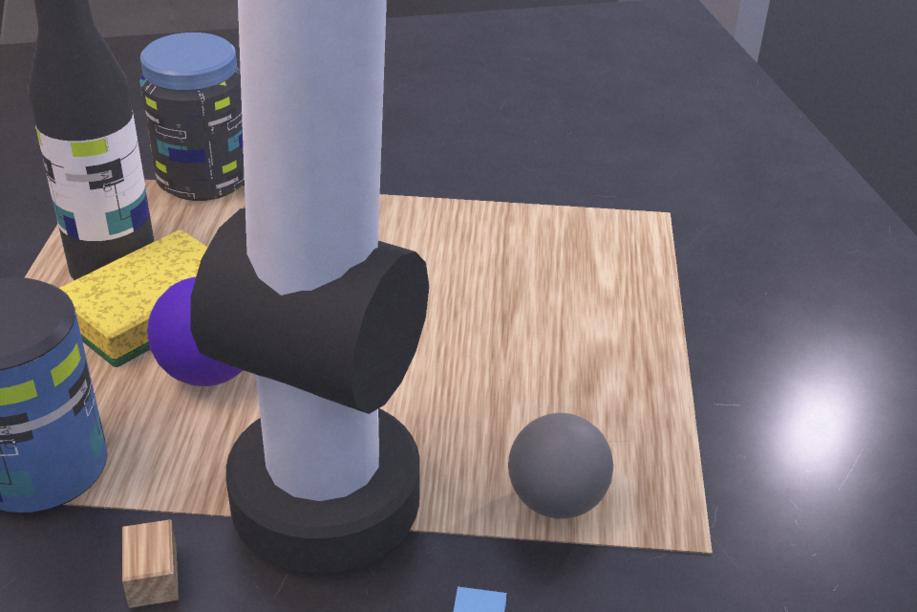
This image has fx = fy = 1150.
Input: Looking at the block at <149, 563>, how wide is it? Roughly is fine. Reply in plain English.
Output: To grasp the block at <149, 563>, the gripper must open about 26 mm.
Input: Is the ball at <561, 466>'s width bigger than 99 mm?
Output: no
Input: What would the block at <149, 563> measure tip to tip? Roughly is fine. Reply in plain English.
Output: Measured end to end, the block at <149, 563> is approximately 40 mm.
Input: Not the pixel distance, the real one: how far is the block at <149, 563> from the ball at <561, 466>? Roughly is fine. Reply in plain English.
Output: Taking depth into account, the block at <149, 563> and the ball at <561, 466> are 213 mm apart.
